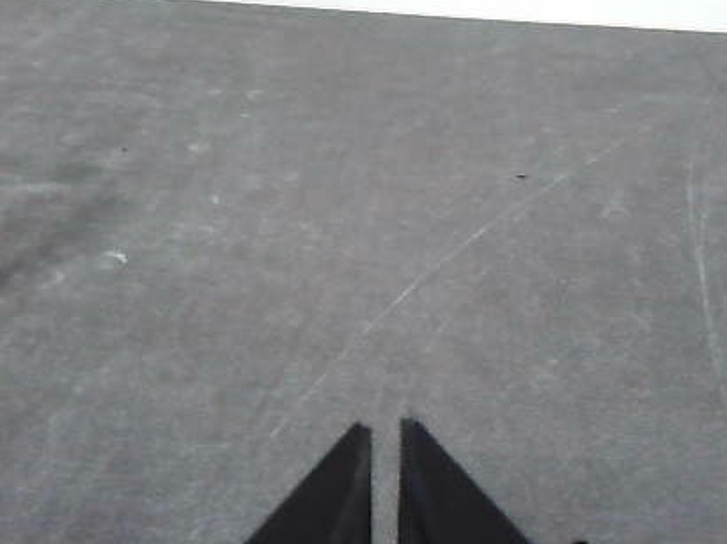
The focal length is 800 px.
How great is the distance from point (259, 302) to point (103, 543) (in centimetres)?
12.5

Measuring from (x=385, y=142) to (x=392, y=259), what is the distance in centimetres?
12.6

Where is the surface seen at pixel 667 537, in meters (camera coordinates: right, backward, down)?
(0.095, -0.251, 0.083)

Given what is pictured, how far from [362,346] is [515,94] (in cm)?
29.2

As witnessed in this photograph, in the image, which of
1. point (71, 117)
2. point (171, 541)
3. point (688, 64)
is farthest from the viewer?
point (688, 64)

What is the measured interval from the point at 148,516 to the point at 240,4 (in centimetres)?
53.3

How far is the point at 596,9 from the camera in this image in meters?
0.664

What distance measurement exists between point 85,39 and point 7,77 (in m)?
0.084

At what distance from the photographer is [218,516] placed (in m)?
0.253

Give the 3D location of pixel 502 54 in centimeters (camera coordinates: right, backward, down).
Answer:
(10.8, -61.4, -16.9)

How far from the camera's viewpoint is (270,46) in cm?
60.6

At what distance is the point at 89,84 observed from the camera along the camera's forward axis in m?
0.529

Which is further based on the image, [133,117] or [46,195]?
[133,117]

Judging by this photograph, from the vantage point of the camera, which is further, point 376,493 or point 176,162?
point 176,162

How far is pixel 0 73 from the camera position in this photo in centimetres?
53.7

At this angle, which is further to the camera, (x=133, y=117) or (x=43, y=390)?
(x=133, y=117)

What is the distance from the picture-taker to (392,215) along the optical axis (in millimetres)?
407

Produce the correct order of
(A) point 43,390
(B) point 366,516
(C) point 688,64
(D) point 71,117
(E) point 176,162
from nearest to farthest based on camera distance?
(B) point 366,516
(A) point 43,390
(E) point 176,162
(D) point 71,117
(C) point 688,64

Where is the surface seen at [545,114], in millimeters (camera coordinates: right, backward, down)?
(119, -521, -104)

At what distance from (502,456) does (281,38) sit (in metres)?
0.440

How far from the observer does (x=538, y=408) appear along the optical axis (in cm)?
29.6

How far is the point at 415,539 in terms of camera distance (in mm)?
103

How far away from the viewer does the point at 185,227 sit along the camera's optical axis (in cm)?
39.0
